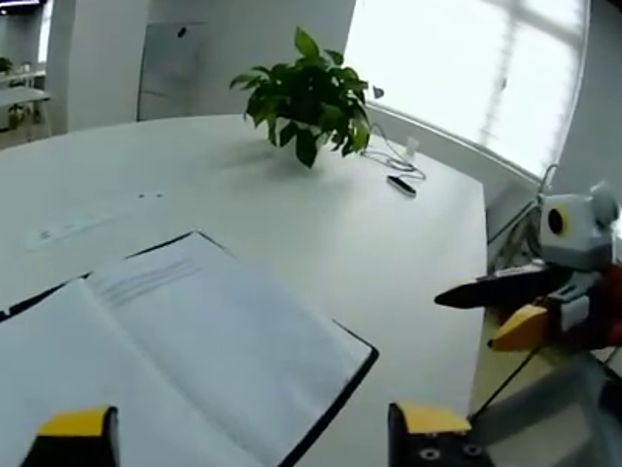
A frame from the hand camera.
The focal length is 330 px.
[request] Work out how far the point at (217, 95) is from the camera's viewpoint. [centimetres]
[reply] 284.7 cm.
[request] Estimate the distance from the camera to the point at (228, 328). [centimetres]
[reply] 32.2 cm.
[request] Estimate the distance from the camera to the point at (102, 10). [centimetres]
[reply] 177.2 cm.
